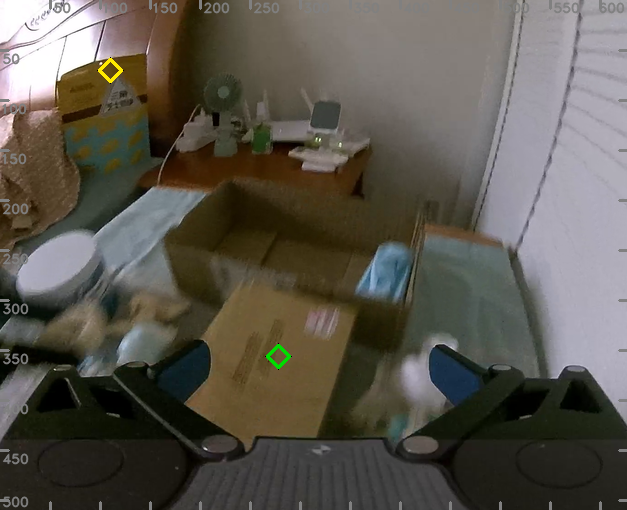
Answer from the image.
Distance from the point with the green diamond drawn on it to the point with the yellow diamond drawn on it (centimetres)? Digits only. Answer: 84.6
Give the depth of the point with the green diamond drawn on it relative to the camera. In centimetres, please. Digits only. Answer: 20.5
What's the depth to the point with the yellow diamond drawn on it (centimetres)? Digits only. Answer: 64.9
